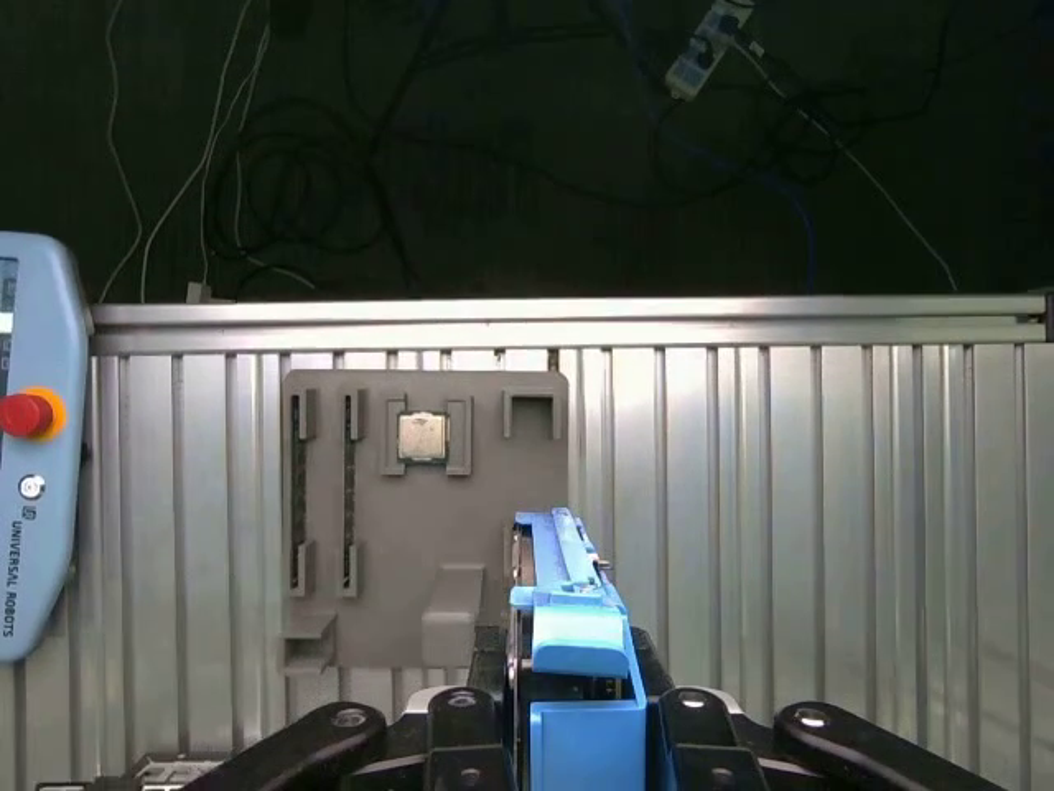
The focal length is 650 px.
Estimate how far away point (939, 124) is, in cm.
133.4
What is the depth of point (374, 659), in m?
0.47
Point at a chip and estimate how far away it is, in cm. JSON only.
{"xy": [422, 437], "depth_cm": 46.3}
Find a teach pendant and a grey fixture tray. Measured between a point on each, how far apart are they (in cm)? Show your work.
Teach pendant: pixel (33, 462), depth ≈ 44.0 cm
Grey fixture tray: pixel (422, 528), depth ≈ 47.4 cm
Gap across the image ≈ 26.6 cm
Depth gap = 47.4 - 44.0 = 3.4 cm
Distance = √(gap across the image² + depth gap²) = √(26.6² + 3.4²) = 26.8 cm
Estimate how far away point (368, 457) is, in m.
0.47
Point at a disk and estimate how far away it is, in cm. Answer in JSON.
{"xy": [568, 635], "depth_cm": 12.6}
